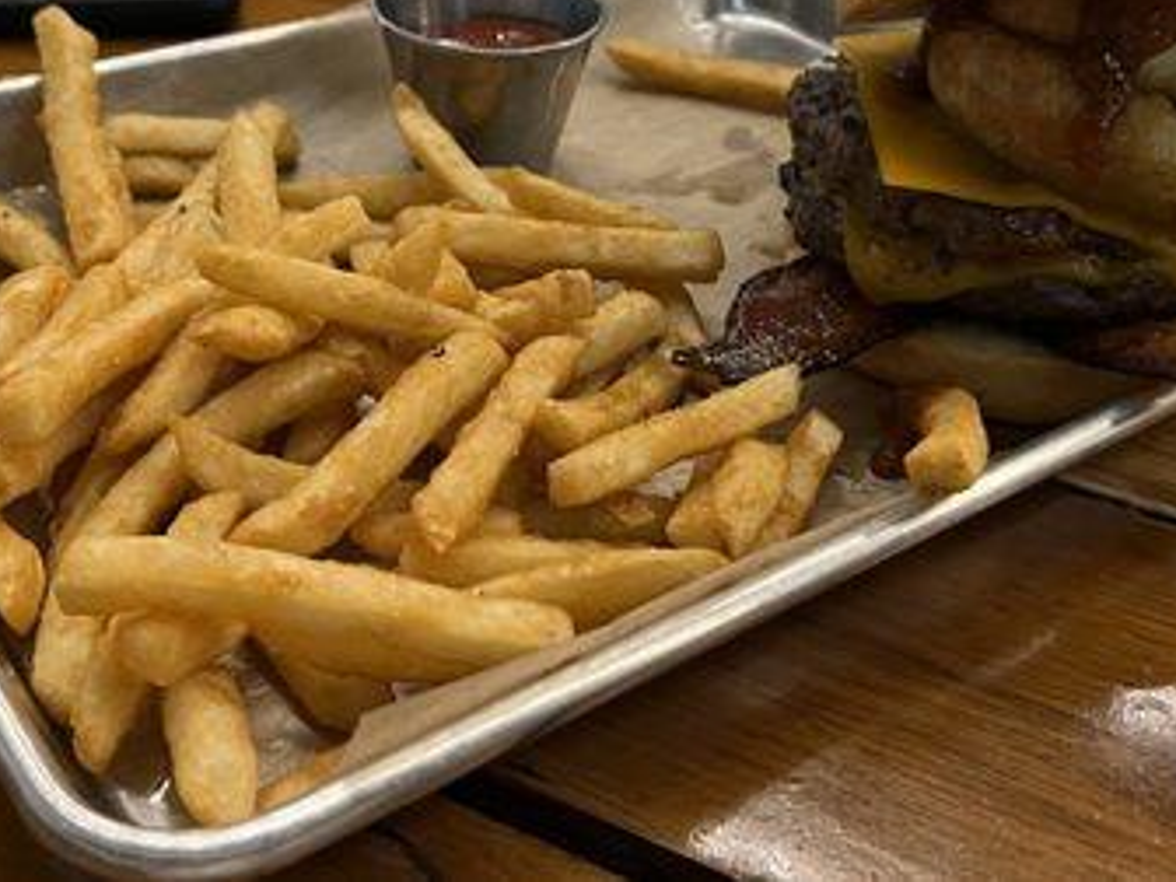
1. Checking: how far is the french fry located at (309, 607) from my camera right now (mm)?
465
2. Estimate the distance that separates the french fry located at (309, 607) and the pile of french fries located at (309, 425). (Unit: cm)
8.6
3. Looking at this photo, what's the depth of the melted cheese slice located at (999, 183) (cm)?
59.2
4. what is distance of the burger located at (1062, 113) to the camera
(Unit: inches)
22.8
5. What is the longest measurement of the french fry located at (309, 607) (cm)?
9.5
